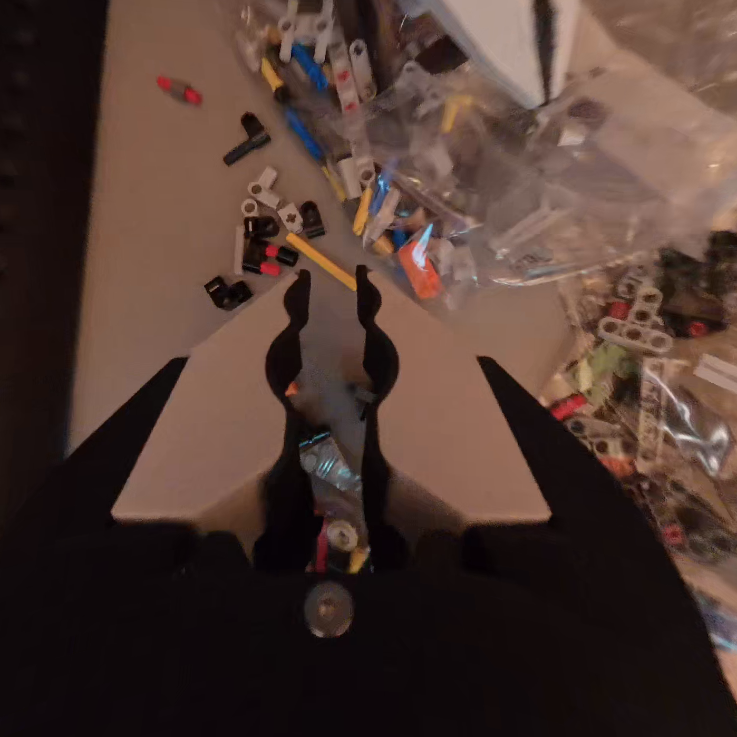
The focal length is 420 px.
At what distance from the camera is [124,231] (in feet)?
0.61

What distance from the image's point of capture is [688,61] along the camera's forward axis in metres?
0.18

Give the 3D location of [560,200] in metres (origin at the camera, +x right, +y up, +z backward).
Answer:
(0.077, 0.071, -0.172)

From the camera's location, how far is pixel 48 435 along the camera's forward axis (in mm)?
177

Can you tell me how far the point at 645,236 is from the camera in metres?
0.16

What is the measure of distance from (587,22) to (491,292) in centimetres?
13.0

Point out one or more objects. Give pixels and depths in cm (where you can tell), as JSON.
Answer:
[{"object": "small opened bag", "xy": [457, 164], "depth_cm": 17.4}, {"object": "bare grey table", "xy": [156, 192], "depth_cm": 18.6}, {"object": "thin yellow rod", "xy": [320, 260]}]

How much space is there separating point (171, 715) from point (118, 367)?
0.567 ft

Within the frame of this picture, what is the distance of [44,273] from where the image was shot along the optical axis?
0.17 meters

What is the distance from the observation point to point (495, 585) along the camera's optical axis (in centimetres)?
5.7

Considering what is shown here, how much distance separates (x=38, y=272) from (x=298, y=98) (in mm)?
138

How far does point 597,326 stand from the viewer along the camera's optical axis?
0.595ft

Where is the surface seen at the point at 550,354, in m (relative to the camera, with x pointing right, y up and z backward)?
(0.074, 0.009, -0.184)

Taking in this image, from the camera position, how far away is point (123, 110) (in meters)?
0.19
